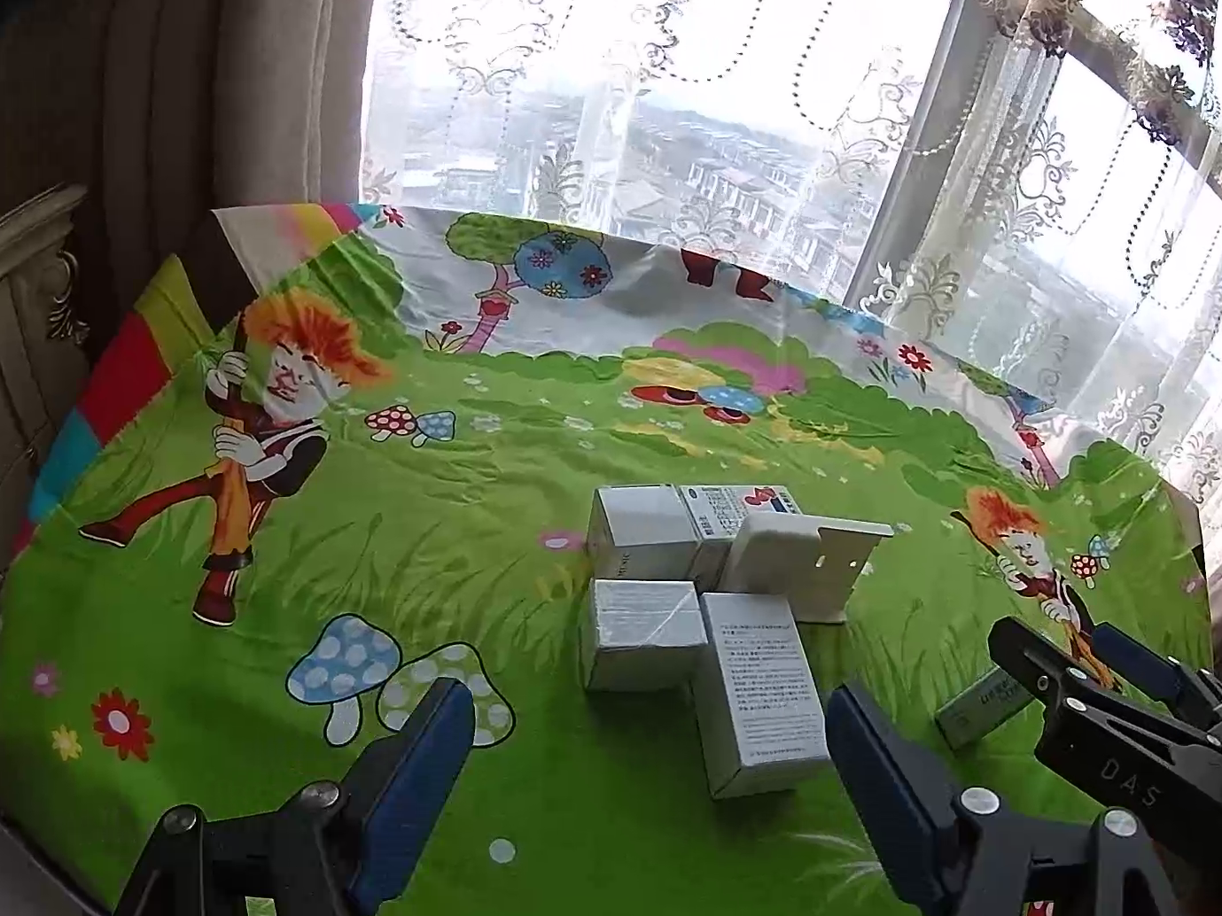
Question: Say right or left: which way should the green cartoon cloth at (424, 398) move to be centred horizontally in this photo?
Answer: Right

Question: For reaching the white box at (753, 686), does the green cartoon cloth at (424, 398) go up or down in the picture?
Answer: Down

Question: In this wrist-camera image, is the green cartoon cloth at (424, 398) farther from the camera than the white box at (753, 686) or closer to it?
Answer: Farther

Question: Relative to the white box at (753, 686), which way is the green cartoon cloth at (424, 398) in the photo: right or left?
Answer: Left

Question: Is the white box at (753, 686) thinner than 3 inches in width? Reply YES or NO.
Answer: YES

